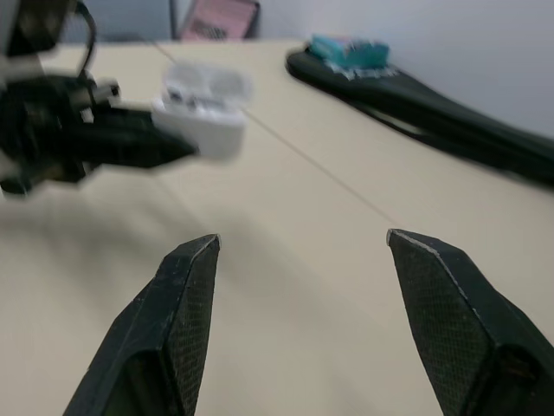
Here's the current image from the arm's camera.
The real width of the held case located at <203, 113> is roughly 5.0 cm.
